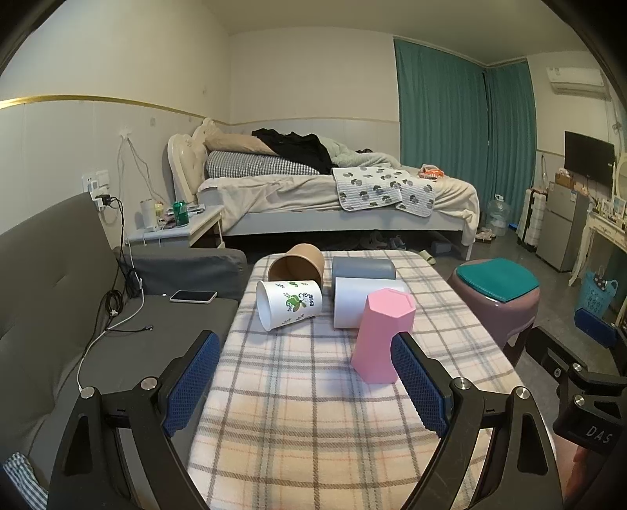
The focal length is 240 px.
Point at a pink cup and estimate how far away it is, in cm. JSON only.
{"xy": [388, 312], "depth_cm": 21.5}
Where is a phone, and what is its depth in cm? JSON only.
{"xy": [181, 296], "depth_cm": 76.1}
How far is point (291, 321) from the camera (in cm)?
32.8
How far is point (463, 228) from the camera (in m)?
1.473
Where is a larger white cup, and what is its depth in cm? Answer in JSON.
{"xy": [284, 303], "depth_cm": 31.2}
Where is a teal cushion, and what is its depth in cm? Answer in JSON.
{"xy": [501, 280], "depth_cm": 49.2}
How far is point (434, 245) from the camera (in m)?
1.727
